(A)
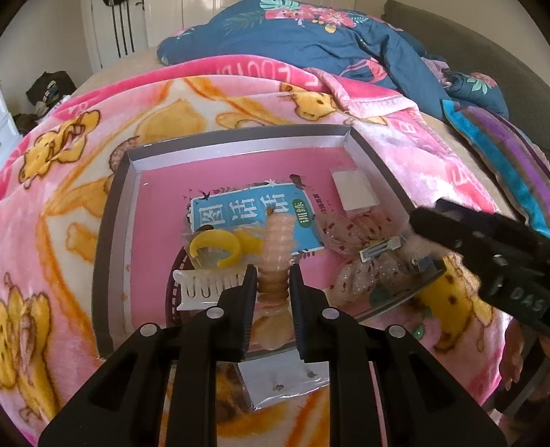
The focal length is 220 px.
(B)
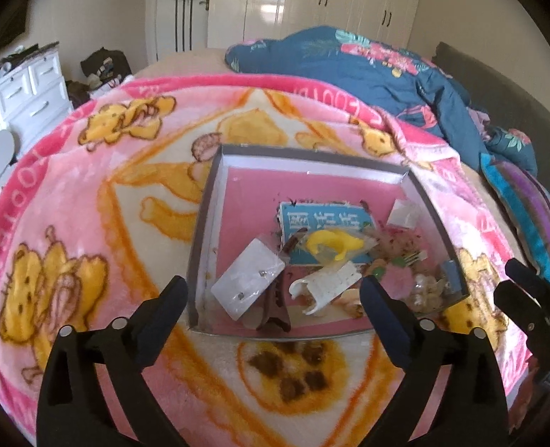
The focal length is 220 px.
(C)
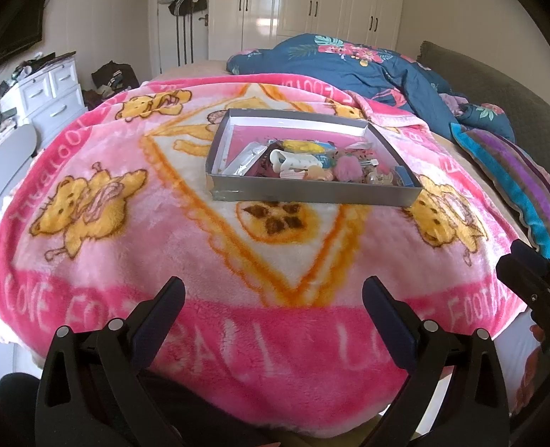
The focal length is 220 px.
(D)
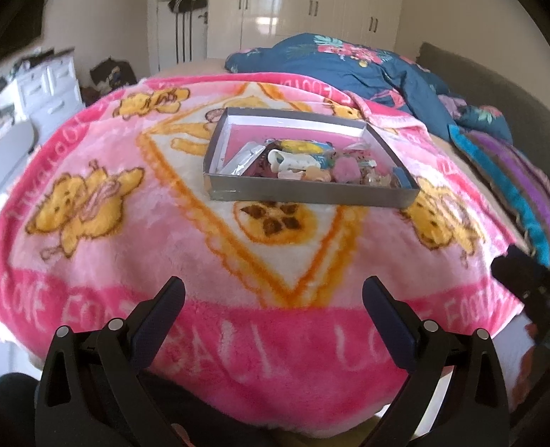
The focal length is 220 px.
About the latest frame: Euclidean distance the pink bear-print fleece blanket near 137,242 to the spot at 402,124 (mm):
681
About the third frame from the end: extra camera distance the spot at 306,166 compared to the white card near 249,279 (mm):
134
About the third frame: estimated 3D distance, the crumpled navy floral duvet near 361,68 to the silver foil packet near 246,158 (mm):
579
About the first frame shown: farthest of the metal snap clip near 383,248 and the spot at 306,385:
metal snap clip near 383,248
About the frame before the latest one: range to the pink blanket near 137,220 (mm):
216
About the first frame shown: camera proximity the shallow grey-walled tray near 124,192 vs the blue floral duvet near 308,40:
shallow grey-walled tray
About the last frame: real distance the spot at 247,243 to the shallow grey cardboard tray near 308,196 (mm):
97
